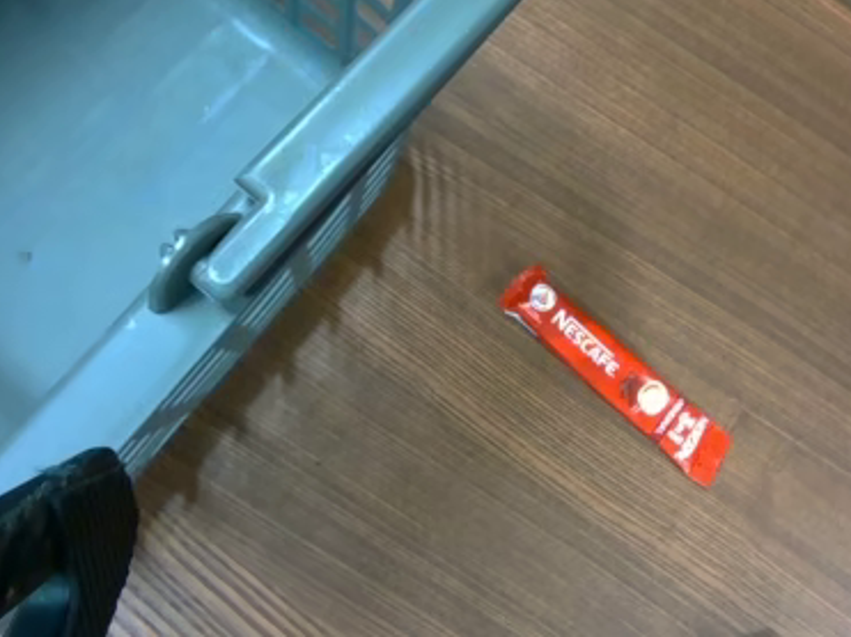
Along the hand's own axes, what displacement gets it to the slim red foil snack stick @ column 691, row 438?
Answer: 10.6 cm right; 22.2 cm down; 25.5 cm forward
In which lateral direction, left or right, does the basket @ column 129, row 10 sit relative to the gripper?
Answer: left
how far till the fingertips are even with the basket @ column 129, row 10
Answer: about 35.4 cm
